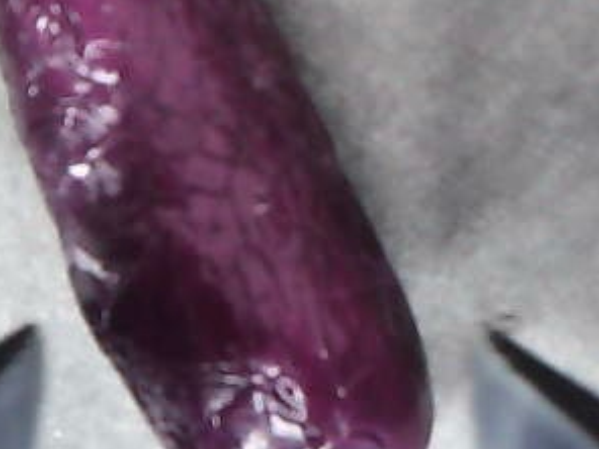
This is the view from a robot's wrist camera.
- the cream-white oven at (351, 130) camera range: Not in this picture
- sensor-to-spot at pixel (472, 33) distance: 141 millimeters
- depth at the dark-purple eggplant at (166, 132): 118 millimeters
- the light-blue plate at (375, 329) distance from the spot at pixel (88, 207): Light-blue plate not found
